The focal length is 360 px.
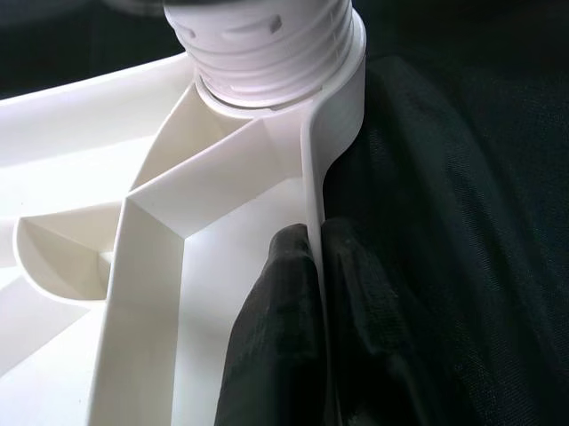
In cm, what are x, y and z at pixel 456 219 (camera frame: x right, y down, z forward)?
(5.3, 0.2, 11.2)

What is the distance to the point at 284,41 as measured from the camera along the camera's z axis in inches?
3.53

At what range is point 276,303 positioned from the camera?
6.1 cm

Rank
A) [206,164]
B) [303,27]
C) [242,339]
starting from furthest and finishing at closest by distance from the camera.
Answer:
1. [206,164]
2. [303,27]
3. [242,339]

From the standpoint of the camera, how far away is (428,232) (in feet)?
0.38

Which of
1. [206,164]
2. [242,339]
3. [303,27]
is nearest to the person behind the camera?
[242,339]

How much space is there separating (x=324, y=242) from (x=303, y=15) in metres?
0.06

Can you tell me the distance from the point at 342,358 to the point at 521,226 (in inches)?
3.05

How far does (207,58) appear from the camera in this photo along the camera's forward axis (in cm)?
9.6

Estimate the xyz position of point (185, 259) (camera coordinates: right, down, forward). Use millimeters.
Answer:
(-40, 18, 140)

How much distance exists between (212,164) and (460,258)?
8.3cm

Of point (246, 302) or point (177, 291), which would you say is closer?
point (246, 302)

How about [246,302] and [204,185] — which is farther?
[204,185]

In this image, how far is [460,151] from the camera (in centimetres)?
12.3

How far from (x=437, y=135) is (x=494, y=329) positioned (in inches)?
2.65

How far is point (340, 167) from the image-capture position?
0.438ft

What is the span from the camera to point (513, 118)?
12.3 cm

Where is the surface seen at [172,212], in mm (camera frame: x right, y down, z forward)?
(-42, 0, 131)

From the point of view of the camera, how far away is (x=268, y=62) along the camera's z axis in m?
0.10

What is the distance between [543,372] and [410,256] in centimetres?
4.4

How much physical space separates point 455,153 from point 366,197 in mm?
34

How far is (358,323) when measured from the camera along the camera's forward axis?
59 mm
